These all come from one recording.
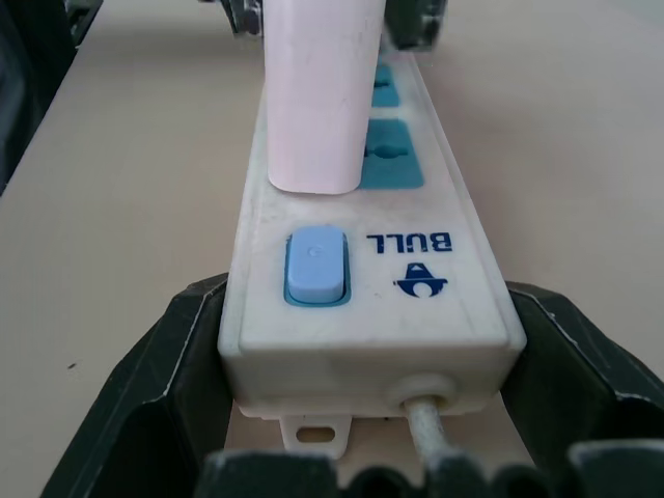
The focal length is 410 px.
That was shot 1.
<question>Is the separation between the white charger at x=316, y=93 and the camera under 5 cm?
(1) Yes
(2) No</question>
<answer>2</answer>
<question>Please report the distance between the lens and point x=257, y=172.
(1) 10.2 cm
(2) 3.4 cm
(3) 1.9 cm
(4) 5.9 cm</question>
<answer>1</answer>
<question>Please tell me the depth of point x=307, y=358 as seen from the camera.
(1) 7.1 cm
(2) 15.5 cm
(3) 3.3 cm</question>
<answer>1</answer>
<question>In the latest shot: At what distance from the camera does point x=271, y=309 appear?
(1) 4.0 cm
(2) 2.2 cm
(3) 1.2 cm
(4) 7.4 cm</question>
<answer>4</answer>
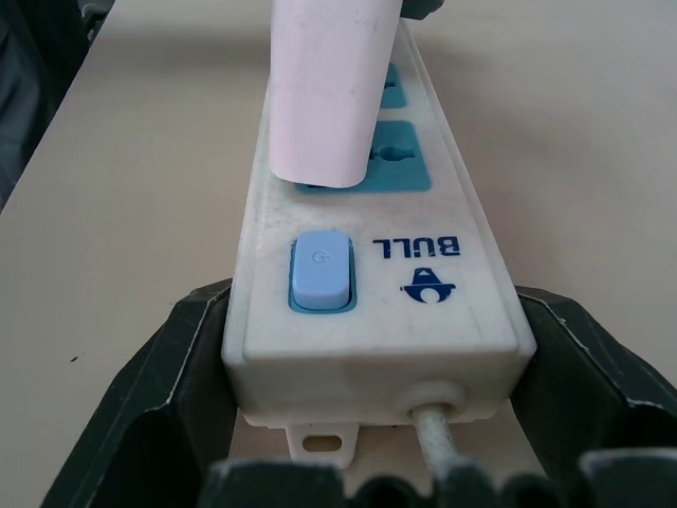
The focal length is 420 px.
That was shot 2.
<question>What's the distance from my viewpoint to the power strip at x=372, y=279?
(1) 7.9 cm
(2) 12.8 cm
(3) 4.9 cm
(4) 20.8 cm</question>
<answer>1</answer>
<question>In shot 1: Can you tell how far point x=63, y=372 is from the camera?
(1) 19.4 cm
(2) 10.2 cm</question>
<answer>2</answer>
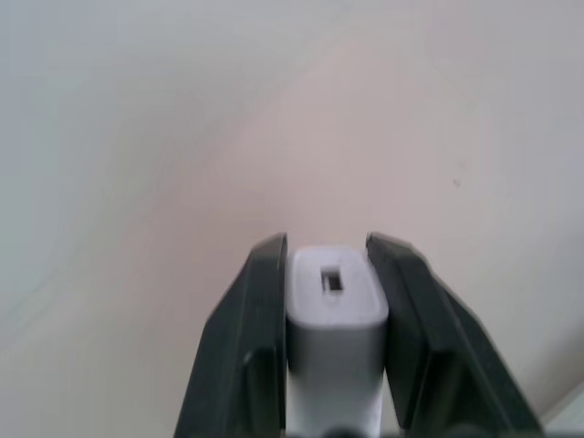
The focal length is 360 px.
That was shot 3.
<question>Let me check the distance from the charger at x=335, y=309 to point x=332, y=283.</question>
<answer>1.0 cm</answer>
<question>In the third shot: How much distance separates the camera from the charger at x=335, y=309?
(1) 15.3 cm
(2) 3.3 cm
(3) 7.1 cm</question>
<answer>3</answer>
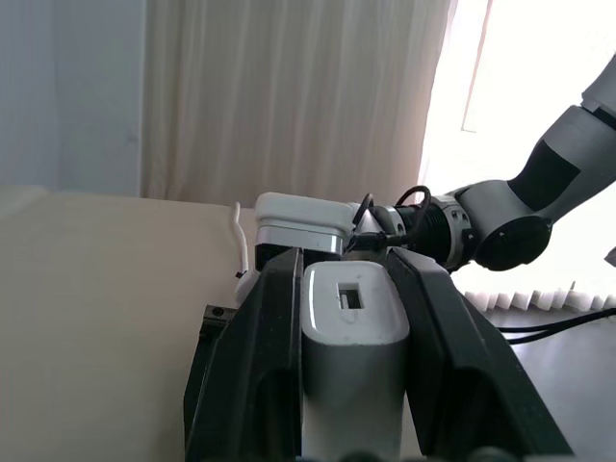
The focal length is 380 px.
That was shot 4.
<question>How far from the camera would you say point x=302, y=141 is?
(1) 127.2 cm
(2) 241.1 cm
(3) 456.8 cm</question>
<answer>1</answer>
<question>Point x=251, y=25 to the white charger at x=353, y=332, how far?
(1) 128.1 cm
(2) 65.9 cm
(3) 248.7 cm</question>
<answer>1</answer>
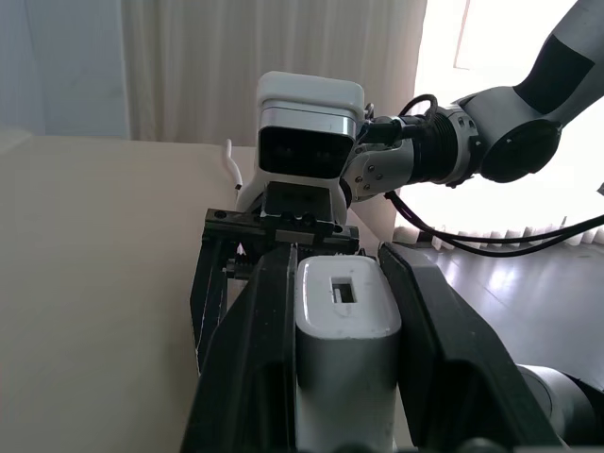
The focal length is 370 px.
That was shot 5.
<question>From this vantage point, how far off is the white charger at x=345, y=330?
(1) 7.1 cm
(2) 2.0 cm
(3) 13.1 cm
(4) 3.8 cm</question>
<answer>1</answer>
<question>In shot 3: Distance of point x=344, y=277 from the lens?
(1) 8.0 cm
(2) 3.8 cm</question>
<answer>1</answer>
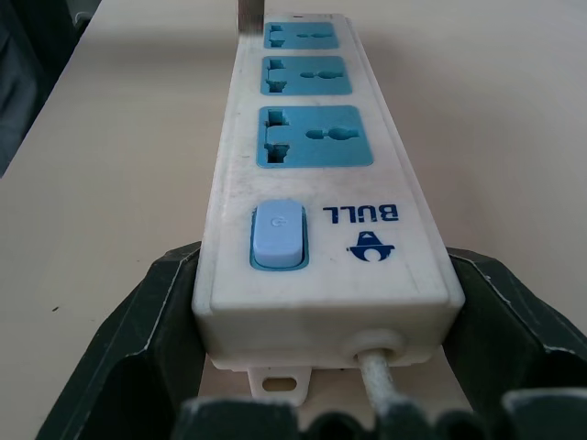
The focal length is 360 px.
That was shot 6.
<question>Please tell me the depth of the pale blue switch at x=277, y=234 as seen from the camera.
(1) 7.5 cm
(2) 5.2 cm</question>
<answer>1</answer>
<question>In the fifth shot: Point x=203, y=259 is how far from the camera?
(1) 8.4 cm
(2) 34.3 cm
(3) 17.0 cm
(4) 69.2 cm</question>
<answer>3</answer>
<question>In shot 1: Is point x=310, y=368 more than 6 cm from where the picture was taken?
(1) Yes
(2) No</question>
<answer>1</answer>
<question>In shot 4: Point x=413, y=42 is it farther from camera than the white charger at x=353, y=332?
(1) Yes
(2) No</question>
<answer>1</answer>
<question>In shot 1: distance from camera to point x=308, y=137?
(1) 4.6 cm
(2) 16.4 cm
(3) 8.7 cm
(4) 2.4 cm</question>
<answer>3</answer>
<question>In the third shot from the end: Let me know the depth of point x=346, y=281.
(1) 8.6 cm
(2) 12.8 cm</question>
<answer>1</answer>
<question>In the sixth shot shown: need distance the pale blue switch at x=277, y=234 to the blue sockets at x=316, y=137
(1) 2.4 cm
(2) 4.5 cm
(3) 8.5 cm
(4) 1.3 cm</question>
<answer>2</answer>
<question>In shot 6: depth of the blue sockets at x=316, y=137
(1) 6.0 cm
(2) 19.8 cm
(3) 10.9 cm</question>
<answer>3</answer>
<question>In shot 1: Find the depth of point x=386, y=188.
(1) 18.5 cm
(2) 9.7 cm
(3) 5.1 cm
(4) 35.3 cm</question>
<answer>2</answer>
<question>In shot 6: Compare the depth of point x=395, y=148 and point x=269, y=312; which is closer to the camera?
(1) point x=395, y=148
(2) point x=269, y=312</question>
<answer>2</answer>
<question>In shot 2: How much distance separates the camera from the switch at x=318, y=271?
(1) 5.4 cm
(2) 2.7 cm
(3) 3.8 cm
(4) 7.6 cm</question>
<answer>4</answer>
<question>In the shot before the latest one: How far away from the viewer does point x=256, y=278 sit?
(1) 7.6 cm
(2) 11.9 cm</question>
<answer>1</answer>
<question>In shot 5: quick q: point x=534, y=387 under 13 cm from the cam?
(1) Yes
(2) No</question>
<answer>2</answer>
